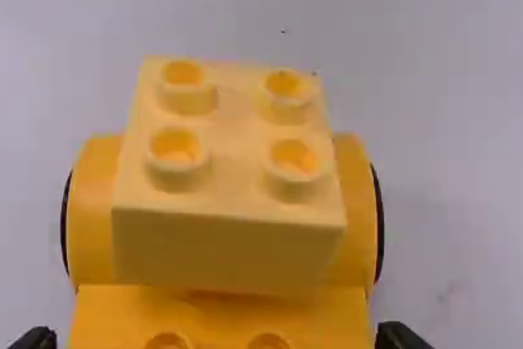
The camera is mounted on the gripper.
the block located at x=226, y=193 grip opening	3.2 cm
the block located at x=226, y=193 distance from lens	7.2 cm
